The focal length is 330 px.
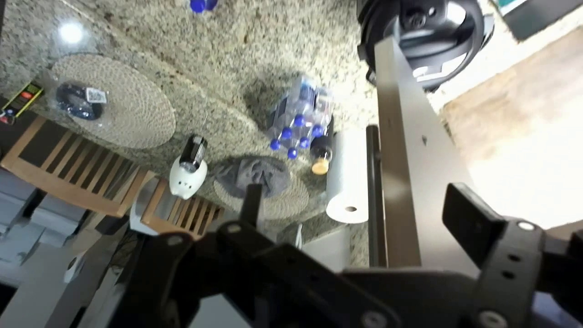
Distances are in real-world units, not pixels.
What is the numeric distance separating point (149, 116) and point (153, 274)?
106.9 centimetres

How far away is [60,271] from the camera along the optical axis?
3.670 m

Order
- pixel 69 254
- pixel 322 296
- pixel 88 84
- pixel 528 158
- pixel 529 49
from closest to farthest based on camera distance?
pixel 322 296 → pixel 528 158 → pixel 529 49 → pixel 88 84 → pixel 69 254

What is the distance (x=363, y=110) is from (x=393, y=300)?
1.066 metres

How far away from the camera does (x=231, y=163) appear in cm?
121.4

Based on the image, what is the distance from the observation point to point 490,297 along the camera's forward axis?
0.249 feet

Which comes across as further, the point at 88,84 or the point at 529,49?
the point at 88,84

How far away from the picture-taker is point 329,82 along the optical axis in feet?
3.379

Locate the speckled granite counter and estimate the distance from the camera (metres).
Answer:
(237,27), 0.920 metres

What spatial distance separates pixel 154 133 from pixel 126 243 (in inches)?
88.38

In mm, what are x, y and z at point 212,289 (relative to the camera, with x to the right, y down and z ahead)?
(-28, 43, 117)

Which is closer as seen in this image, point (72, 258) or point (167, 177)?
point (167, 177)

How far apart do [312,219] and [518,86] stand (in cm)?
88.1

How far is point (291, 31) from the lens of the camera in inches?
35.97

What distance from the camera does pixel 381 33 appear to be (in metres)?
0.642

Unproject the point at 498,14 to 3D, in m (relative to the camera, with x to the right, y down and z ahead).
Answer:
(0.517, -0.379, 0.843)

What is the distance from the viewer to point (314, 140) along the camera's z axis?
3.487ft

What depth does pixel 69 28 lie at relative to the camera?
85.5 cm
